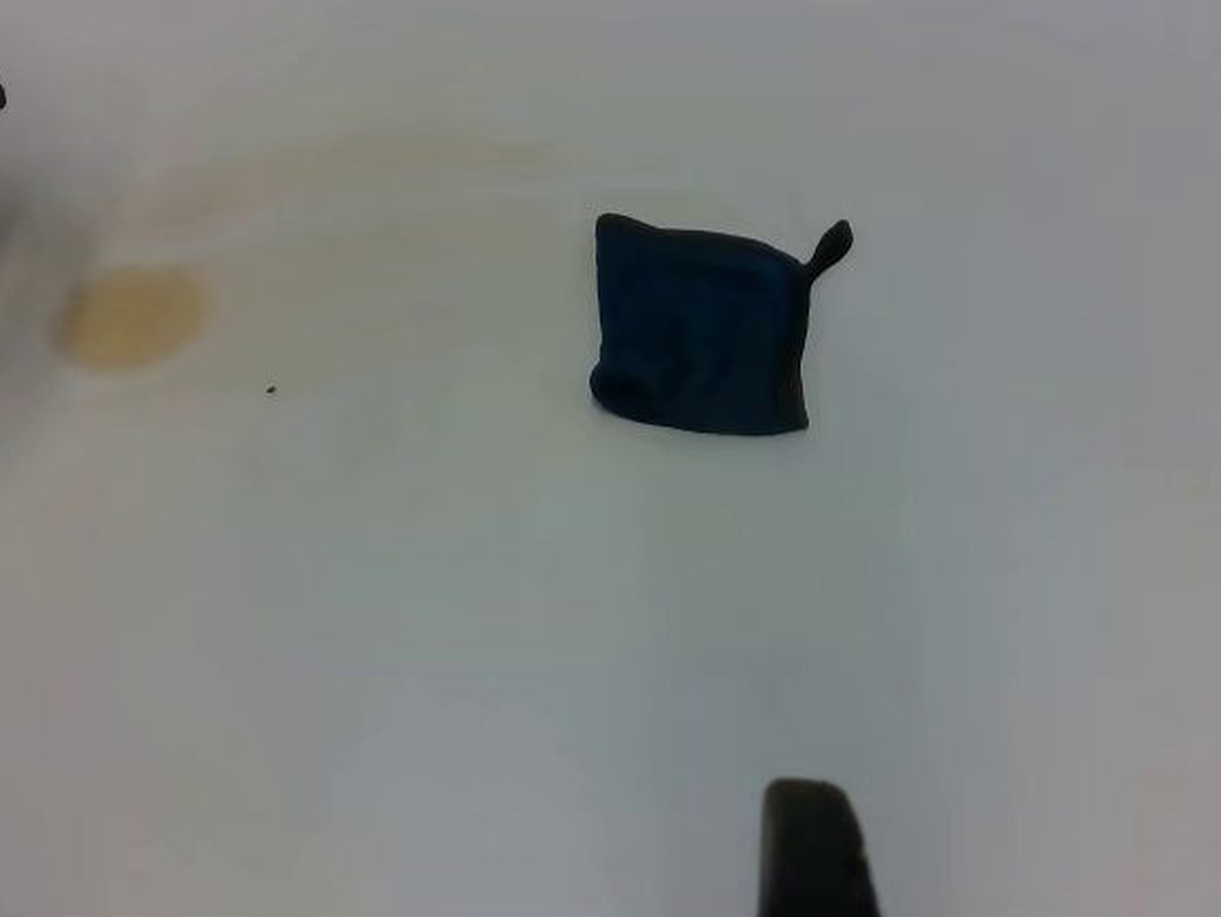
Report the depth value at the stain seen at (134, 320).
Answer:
616 mm.
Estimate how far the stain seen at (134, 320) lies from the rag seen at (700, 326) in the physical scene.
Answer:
269 mm.
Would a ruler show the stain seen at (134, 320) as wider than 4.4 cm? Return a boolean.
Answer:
True
